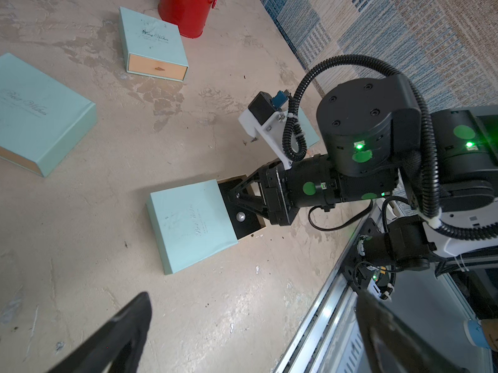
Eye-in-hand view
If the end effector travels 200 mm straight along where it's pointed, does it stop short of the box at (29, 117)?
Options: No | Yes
No
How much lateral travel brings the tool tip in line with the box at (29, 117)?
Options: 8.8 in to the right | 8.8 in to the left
8.8 in to the left
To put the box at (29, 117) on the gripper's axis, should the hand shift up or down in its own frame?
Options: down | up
up
